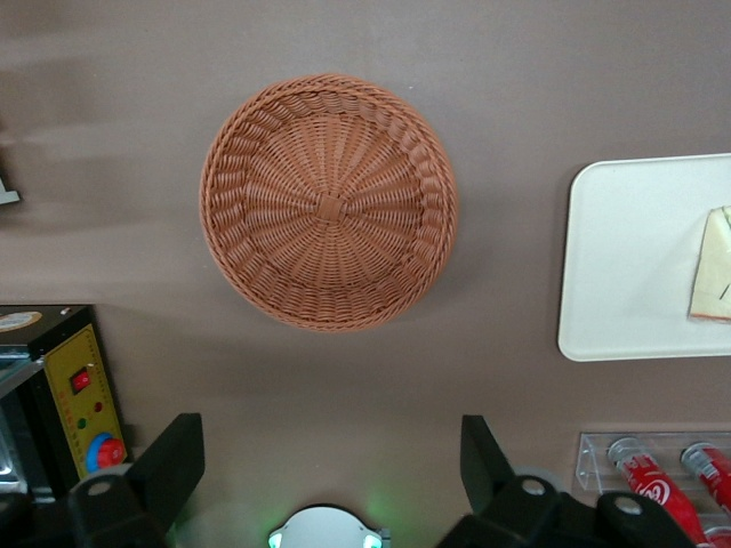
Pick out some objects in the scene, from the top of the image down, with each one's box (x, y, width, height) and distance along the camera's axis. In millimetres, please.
round wicker basket: [200, 74, 257, 257]; 537 mm
white rectangular tray: [559, 154, 172, 208]; 543 mm
black and yellow machine: [0, 305, 128, 198]; 544 mm
clear plastic bin: [572, 432, 159, 97]; 668 mm
red soda can: [608, 437, 102, 110]; 592 mm

